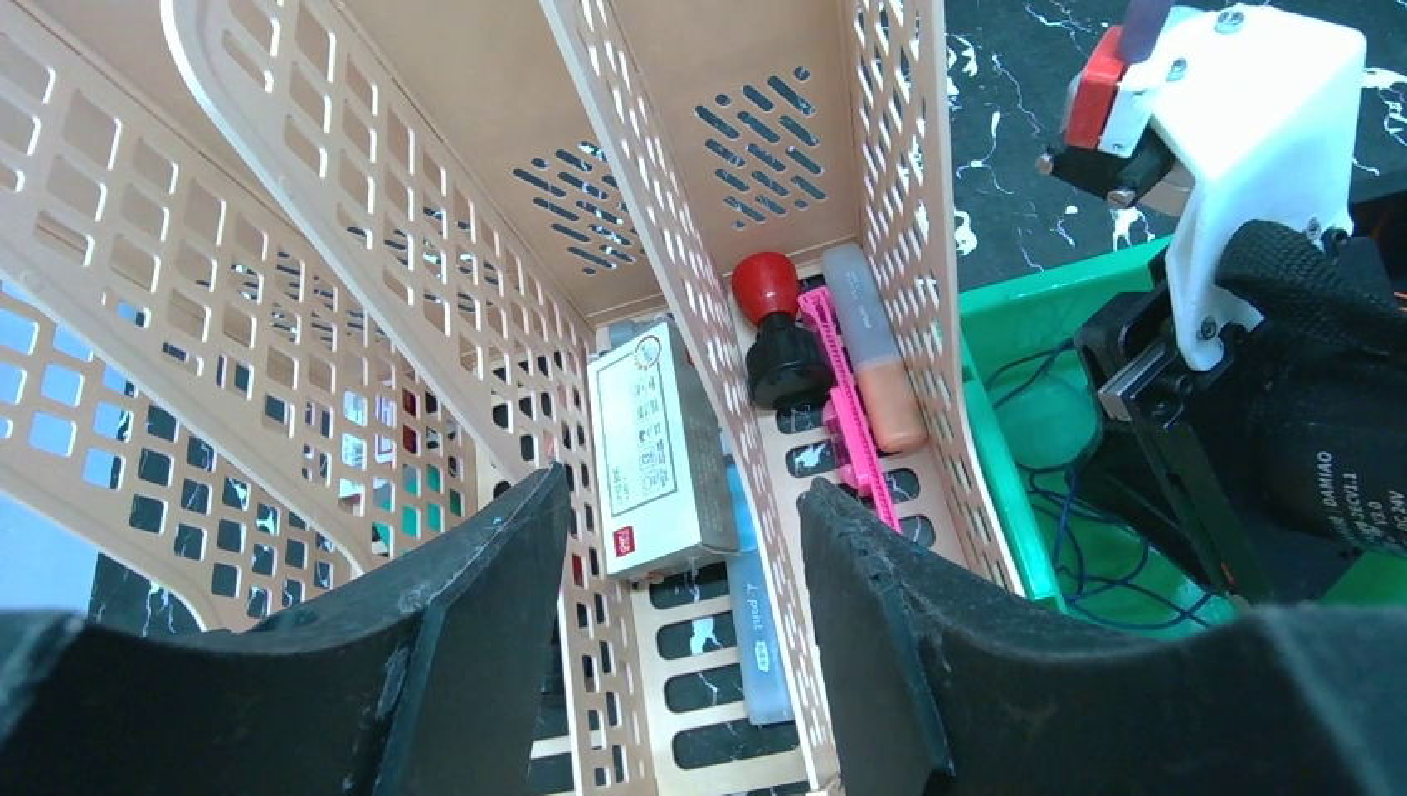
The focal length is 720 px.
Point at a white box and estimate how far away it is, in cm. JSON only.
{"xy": [661, 480], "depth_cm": 32.2}
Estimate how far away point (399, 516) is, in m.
0.320
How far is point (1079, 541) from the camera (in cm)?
31.0
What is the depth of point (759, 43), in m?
0.265
